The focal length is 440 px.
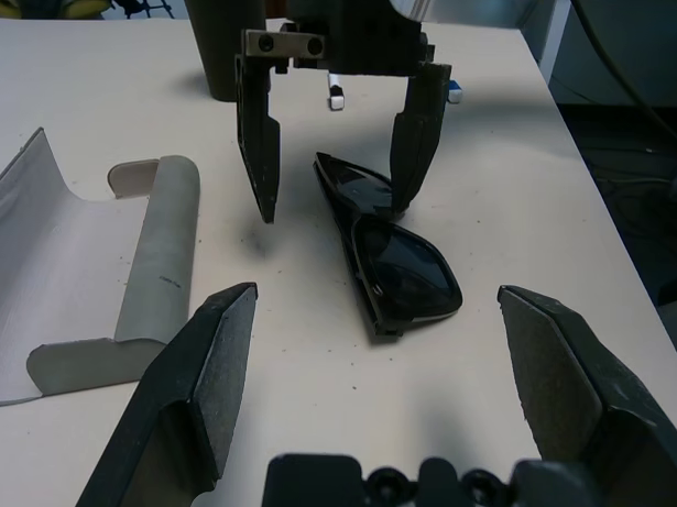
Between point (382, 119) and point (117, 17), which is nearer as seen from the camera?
point (382, 119)

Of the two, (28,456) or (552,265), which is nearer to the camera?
(28,456)

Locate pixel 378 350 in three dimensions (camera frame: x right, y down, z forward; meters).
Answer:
(0.017, 0.041, 0.181)

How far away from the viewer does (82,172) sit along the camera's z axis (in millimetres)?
314

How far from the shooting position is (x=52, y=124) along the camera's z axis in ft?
1.264

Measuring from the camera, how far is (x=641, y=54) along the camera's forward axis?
1.624 m

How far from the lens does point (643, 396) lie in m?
0.073

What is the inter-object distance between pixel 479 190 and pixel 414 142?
0.075m

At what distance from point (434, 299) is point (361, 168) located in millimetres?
117

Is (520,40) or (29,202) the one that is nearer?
(29,202)

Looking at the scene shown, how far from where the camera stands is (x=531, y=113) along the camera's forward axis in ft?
1.151

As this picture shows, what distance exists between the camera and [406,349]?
181 millimetres

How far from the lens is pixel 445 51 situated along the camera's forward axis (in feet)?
1.607

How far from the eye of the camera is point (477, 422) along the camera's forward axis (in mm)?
154

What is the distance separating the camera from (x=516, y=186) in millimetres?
271

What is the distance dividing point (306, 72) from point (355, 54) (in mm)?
319

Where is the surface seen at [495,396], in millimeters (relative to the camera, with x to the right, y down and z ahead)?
(59, 54, 162)

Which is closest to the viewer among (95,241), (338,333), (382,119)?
(338,333)

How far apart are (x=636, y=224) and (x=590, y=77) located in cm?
77.2

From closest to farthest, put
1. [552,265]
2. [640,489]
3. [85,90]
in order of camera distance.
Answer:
[640,489] → [552,265] → [85,90]

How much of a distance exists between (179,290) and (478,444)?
135mm

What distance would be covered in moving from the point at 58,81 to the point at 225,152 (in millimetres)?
294

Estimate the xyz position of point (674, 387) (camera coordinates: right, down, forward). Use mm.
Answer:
(124, 50, 158)
